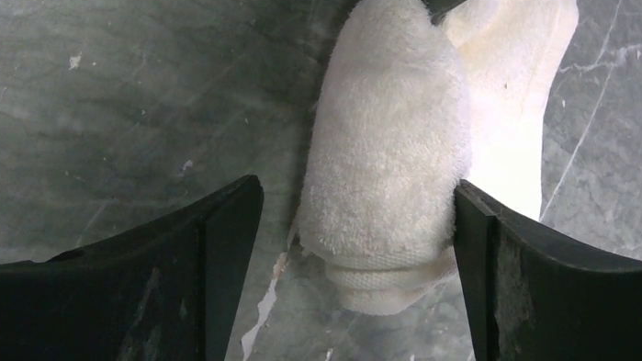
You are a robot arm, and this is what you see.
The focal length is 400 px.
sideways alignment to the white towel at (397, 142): 1.5 cm right
